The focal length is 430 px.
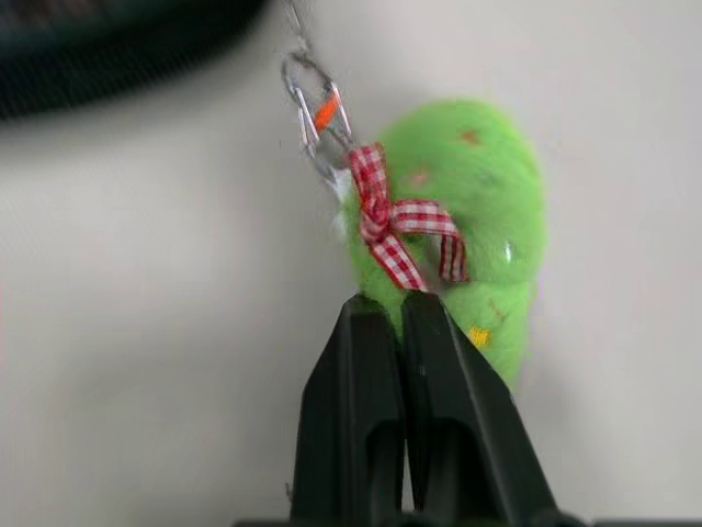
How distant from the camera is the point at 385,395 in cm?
6.5

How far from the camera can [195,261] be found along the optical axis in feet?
0.35

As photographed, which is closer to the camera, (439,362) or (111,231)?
(439,362)

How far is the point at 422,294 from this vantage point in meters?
0.09

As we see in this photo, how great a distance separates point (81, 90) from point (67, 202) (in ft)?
0.09

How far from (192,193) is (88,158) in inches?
0.97

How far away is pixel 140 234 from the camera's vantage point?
0.10 meters

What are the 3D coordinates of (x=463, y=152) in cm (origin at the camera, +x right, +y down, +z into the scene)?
(2.9, -2.7, 10.6)

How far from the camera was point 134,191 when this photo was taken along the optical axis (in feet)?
0.34

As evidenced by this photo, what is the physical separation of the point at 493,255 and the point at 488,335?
0.02 meters

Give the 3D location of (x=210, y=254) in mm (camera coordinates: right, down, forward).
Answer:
(-34, -2, 107)

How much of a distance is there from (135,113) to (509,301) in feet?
0.33

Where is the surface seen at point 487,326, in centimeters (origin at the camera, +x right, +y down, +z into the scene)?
(3.2, 1.5, 9.9)

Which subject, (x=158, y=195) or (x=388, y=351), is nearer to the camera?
(x=388, y=351)

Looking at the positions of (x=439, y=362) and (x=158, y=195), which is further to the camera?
(x=158, y=195)

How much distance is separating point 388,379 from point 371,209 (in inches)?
1.59

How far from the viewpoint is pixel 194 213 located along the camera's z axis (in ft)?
0.35

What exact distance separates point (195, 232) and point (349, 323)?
52 millimetres

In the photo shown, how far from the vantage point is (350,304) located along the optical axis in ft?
0.28

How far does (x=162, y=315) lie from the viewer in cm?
9.9

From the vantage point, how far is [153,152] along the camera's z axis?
10.7 centimetres
